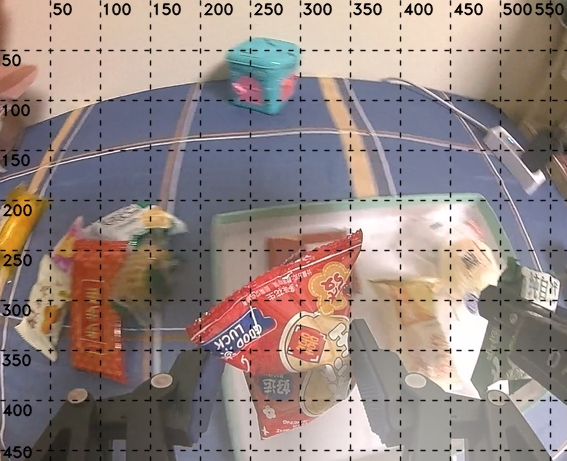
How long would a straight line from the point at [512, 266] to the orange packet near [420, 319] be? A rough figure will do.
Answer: 3 in
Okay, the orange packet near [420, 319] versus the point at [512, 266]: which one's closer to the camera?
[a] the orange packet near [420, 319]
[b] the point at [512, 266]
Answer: b
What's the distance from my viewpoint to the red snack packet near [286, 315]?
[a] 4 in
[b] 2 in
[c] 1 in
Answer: a
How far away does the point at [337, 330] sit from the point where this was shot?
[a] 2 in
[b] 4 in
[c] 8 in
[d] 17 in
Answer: b
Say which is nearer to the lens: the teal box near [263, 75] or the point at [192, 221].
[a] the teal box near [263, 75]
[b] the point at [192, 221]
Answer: b
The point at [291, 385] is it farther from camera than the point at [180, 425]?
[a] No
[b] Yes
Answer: b
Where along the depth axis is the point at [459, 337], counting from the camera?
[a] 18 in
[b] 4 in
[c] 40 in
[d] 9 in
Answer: d
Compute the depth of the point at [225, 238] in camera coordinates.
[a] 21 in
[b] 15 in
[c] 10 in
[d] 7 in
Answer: c
